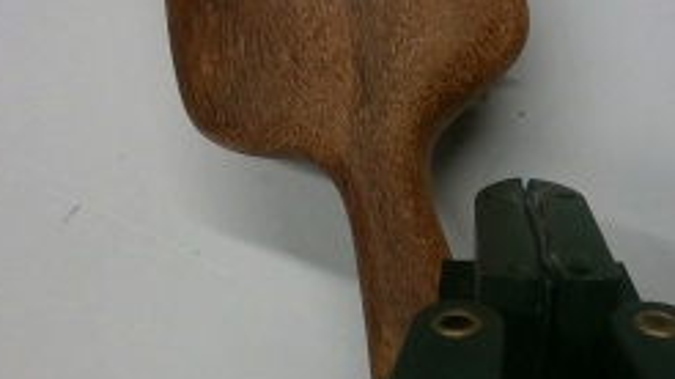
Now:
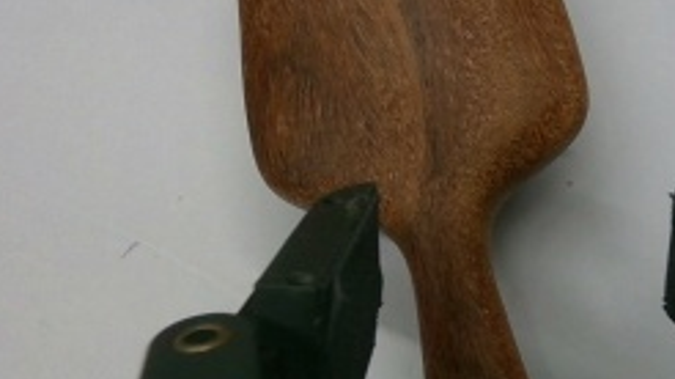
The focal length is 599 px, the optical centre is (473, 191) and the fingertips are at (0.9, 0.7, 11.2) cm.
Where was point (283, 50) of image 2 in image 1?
out of view
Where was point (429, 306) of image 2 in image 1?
[364, 239]
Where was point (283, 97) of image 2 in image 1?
[207, 35]
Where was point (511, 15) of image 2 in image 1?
out of view
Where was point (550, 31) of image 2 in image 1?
out of view
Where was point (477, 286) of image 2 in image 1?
[413, 215]
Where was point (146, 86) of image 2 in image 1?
[84, 46]
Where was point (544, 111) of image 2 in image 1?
[479, 31]
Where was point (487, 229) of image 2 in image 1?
[424, 157]
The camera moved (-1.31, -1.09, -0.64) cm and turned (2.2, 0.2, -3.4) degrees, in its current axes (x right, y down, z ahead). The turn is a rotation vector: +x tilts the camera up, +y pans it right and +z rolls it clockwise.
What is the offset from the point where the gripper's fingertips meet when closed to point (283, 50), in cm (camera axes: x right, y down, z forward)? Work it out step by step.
In image 1: out of view, so can't triangulate
Depth by eye ≈ 14.0 cm
Right of the camera = (x - centre x) · depth / focal length = (283 - 473) · 14.0 / 599 = -4.4 cm
Down from the camera = (y - centre y) · depth / focal length = (50 - 191) · 14.0 / 599 = -3.3 cm
Offset = (right, down, depth) - fingertips = (-4.4, -3.3, 14.0) - (0.9, 0.7, 11.2) = (-5.3, -4.0, 2.8) cm
Between the fingers? no
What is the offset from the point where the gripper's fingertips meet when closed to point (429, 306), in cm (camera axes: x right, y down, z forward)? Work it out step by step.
In image 1: (364, 239)
Lens distortion: small
Corrected for the turn = (364, 239) rotated by (-2.2, -0.2, 3.4) degrees = (358, 256)
Parallax in x = 358 - 429 = -71 px
Pixels from centre = 358 - 473 = -115 px
Depth = (focal length · move right - pixels from centre · move ahead) / parallax = (599 · (-1.31) - (-115) · (-0.64)) / (-71) = (-784.69 - 73.6) / (-71) = -858.29 / (-71) = 12.1 cm
Right of the camera = (x - centre x) · depth / focal length = (429 - 473) · 12.1 / 599 = -0.9 cm
Down from the camera = (y - centre y) · depth / focal length = (306 - 191) · 12.1 / 599 = 2.3 cm
Offset = (right, down, depth) - fingertips = (-0.9, 2.3, 12.1) - (0.9, 0.7, 11.2) = (-1.8, 1.6, 0.9) cm
Between the fingers? no
